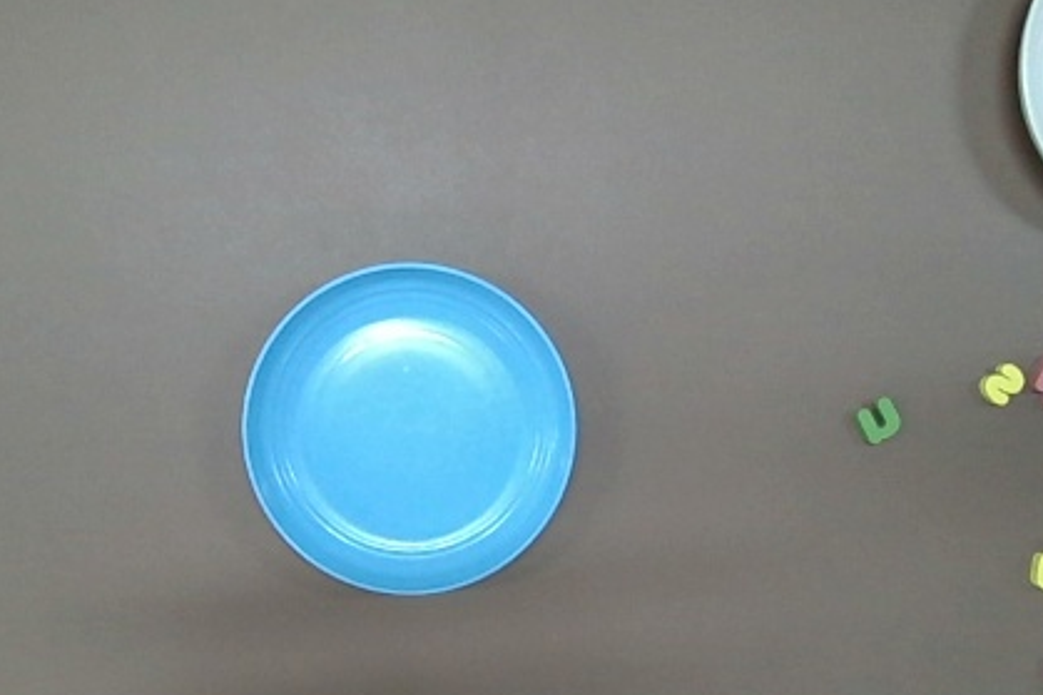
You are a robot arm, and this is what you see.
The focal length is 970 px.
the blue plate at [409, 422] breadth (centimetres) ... 20
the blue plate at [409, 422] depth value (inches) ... 23
